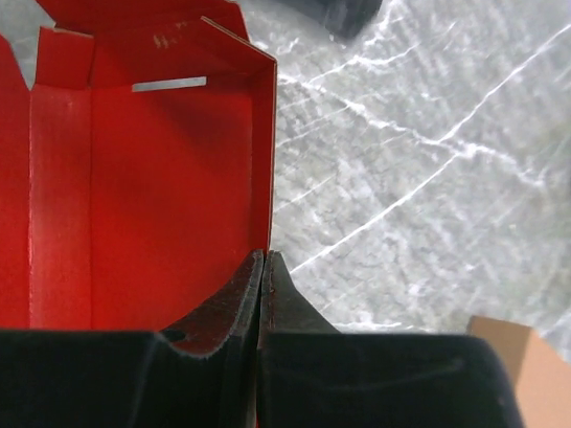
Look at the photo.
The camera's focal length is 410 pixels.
[request] Measured from the camera, is the point at (237, 112) farther than the point at (273, 7)? Reply YES or NO.
[reply] NO
[request] what is distance of the point at (126, 338) to the camera
[m]
[reply] 0.033 m
[request] What's the front-to-back distance from the point at (154, 32) to the point at (302, 54), relative to the camera in m?
[reply] 0.104 m
